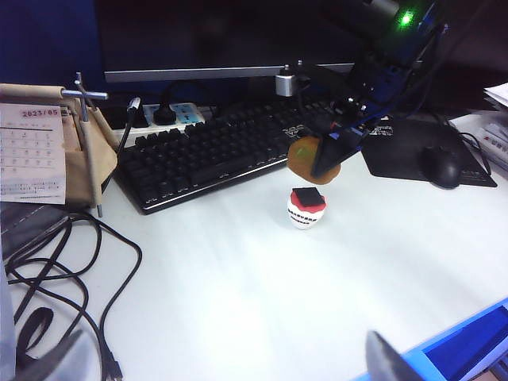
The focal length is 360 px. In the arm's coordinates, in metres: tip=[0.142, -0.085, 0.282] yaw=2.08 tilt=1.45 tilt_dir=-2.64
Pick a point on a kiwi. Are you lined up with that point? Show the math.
Kiwi: at (305, 157)
Going straight down, the gripper lands: below the image
Offset right in the image ≈ 0.072 m
Offset up in the image ≈ 0.317 m
Image right, in the arm's axes = (cos(yaw), sin(yaw)) = (cos(2.08), sin(2.08)) = (-0.487, 0.873)
Image up, in the arm's axes = (-sin(yaw), cos(yaw)) = (-0.873, -0.487)
Move = offset right × image right + offset up × image up = 0.072 × (-0.487, 0.873) + 0.317 × (-0.873, -0.487) = (-0.312, -0.092) m
Goal = tip + move = (0.142, -0.085) + (-0.312, -0.092) = (-0.170, -0.177) m
Length of the move = √((-0.312)² + (-0.092)²) = 0.325 m
Lined up (within 0.02 m)? 0.325 ≥ 0.02, so no
